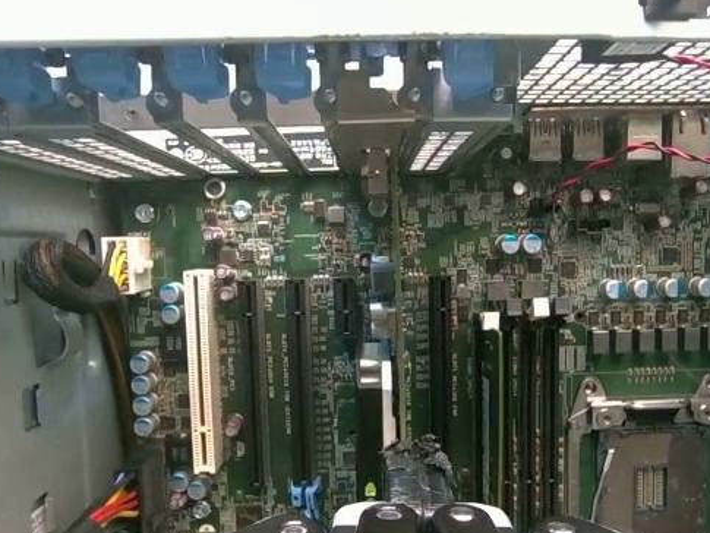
* **larger camera distance the surface at column 141, row 40 or the dark gpu at column 378, row 372:** dark gpu at column 378, row 372
* **the surface at column 234, row 69 camera distance (millimeters):** 139
* **the surface at column 330, row 246 camera distance (millimeters):** 253
